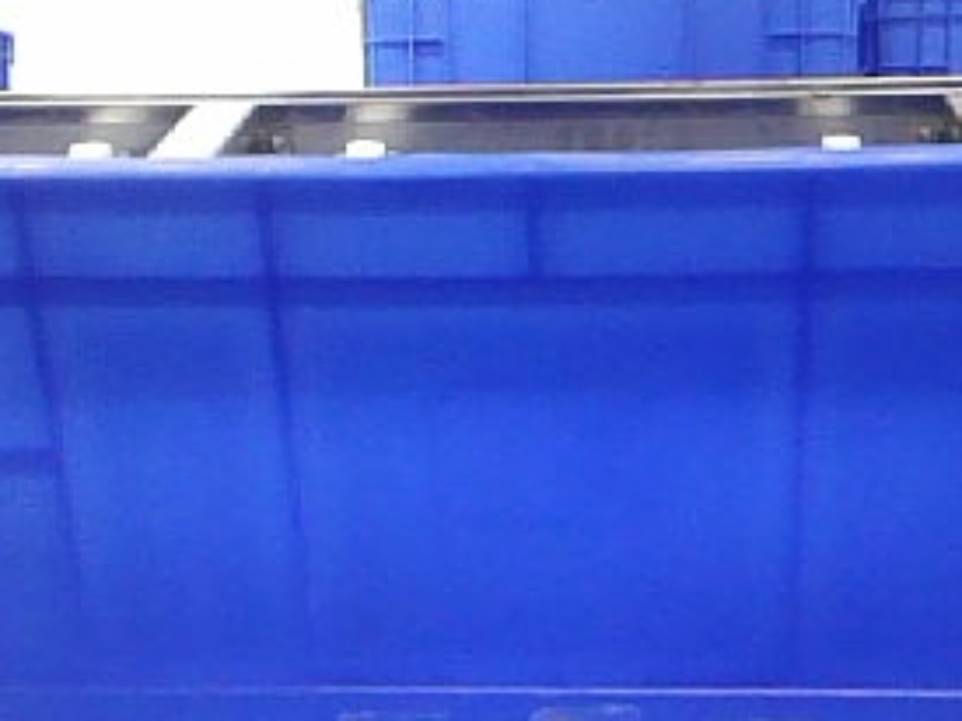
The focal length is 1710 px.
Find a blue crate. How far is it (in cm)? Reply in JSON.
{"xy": [750, 5], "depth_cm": 133.9}
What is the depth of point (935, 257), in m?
0.424
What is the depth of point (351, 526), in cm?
46.6
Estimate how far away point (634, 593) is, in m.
0.469
